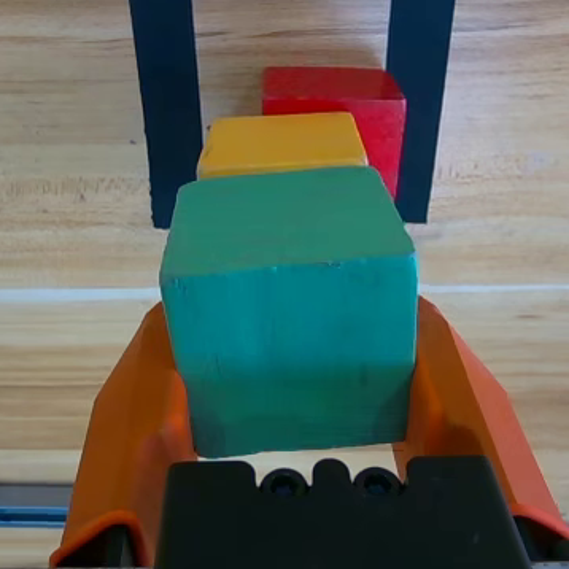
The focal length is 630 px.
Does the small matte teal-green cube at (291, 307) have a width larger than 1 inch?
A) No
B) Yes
B)
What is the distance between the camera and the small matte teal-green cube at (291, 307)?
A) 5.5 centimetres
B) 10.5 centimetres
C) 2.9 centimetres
B)
